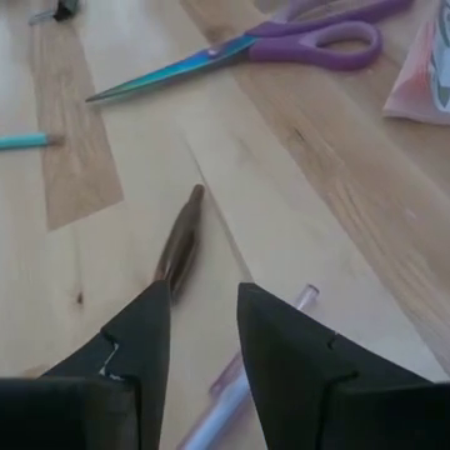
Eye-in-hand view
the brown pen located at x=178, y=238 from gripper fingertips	81mm
